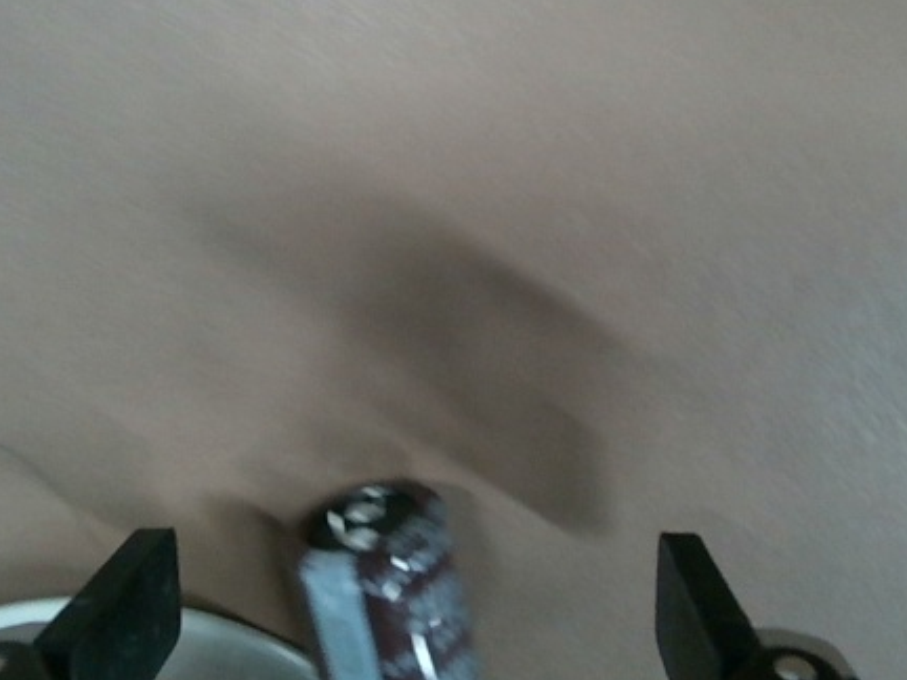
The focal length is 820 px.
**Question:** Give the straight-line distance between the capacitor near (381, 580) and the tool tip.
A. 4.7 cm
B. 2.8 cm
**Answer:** B.

